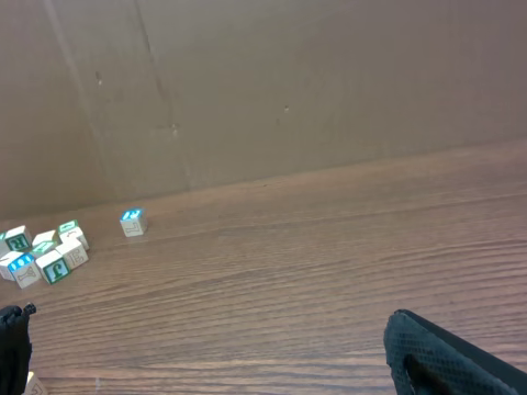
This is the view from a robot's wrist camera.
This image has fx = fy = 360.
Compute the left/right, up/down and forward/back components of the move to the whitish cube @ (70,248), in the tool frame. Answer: 20.3 centimetres left, 20.0 centimetres down and 34.6 centimetres forward
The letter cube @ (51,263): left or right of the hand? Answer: Left
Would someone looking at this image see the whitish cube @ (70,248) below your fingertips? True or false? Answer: False
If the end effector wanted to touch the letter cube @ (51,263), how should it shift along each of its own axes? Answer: 22.2 centimetres left, 20.8 centimetres down and 32.0 centimetres forward
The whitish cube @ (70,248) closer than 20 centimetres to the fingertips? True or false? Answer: False
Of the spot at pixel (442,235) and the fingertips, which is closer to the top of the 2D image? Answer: The spot at pixel (442,235)
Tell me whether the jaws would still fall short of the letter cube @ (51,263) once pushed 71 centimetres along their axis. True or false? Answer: False
